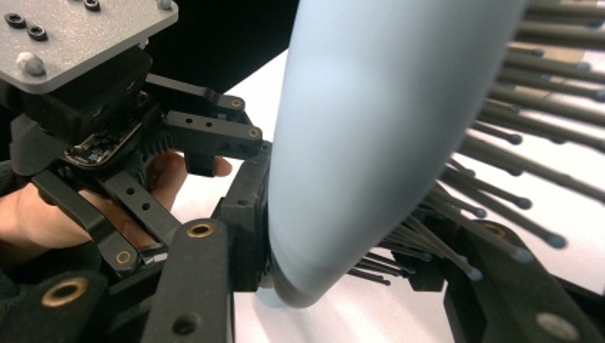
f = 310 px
Looking at this photo, what's the depth of the spot at pixel (534, 196) in mm? A rough figure will do. Number only.
191
How far off is the spot at pixel (233, 225) from whoever took this picture in mm? A rough figure will do. Number only.
80
Which one's further back, the spot at pixel (274, 305) or the spot at pixel (414, 233)?
spot at pixel (274, 305)
What's the depth to the spot at pixel (590, 236) in mm? A rough figure will do. Number only.
165
camera to the spot at pixel (301, 207) distance pls
Measure in mm. A rough figure will do. Number only.
66
